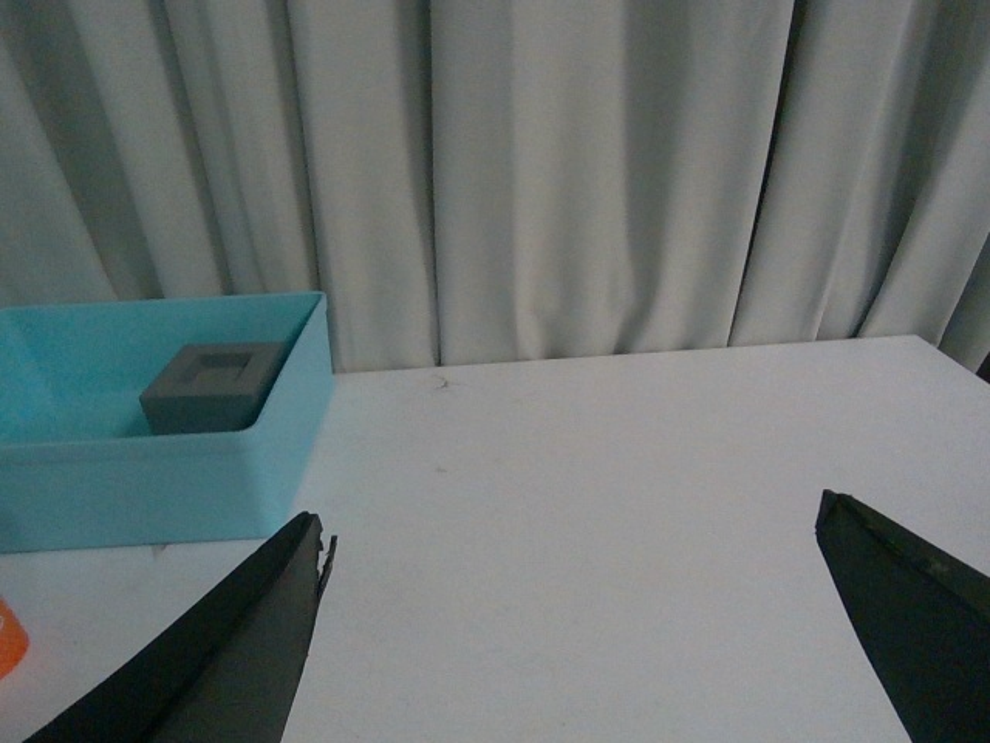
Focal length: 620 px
Q: how far are the fingertips from the orange cylinder? (Unit: metres) Just the number.

0.424

